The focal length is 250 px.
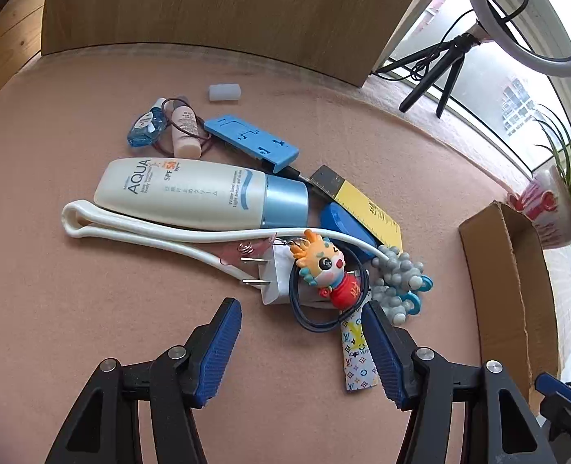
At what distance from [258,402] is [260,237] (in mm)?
99

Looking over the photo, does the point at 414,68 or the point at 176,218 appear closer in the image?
the point at 176,218

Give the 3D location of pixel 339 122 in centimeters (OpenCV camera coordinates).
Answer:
(5.8, -12.1, 25.4)

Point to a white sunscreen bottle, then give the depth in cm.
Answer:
[186,193], 13.8 cm

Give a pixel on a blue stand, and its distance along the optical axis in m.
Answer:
[251,142], 0.182 m

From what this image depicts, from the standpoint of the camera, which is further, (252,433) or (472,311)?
(472,311)

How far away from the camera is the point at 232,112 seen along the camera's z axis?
0.695 ft

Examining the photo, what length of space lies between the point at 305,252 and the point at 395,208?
141 millimetres

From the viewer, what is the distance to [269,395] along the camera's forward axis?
127 mm

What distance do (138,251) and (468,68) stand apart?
67.5 cm

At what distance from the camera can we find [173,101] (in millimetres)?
178

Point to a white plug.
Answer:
(274, 276)

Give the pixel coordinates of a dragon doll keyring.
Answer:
[326, 270]

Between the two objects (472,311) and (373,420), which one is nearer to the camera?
(373,420)

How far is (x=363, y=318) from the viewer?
0.342ft

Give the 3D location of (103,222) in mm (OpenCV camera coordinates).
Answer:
(-110, -6, 123)

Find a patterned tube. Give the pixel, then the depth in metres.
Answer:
[355, 352], 0.141 metres

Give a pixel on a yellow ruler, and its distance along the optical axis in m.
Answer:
[365,207], 0.200 m

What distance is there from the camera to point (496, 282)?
7.27 inches

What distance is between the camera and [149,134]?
6.18 inches

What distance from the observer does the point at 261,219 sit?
148 millimetres

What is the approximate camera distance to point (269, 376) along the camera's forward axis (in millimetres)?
132

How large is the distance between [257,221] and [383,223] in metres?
0.112
